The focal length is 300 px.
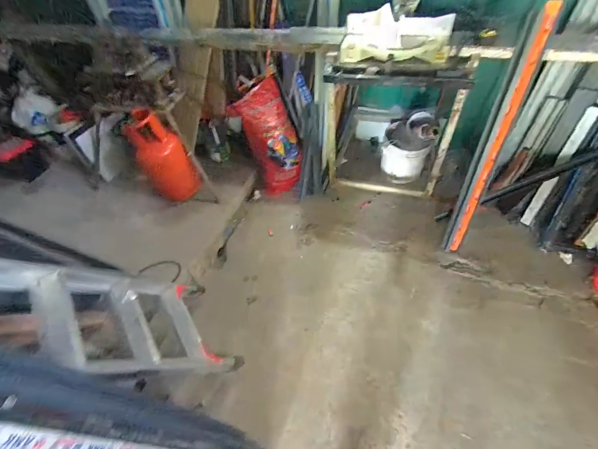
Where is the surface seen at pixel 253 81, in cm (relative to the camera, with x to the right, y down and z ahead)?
(-26.1, -82.1, 169.6)

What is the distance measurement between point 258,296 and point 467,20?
1.823 m

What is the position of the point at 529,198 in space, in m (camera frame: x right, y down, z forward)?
(1.267, -0.141, 1.620)

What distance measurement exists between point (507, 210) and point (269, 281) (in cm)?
139.9

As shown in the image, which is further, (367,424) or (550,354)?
(550,354)

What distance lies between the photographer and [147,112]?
1.566m

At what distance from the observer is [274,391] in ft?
4.388

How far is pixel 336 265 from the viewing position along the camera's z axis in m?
1.762

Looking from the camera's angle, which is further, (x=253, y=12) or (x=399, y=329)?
(x=253, y=12)

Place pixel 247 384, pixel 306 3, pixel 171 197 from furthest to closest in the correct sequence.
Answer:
pixel 171 197, pixel 306 3, pixel 247 384

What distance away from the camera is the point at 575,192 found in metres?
1.507

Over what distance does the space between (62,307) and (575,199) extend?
2.232m

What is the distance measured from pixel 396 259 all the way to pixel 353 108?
1.050 metres

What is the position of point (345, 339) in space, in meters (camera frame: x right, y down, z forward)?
(0.222, 0.549, 1.406)

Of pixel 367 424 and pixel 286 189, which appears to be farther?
pixel 286 189

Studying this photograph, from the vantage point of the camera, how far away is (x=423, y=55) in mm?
1244

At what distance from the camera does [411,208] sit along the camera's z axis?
1.980 metres

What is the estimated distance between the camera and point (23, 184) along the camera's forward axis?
6.695 ft

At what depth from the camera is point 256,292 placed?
1687 millimetres

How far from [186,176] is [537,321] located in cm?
203.9

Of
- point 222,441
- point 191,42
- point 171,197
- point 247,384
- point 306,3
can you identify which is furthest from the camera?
point 171,197

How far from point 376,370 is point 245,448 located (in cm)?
64.3

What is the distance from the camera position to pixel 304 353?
1.410 m
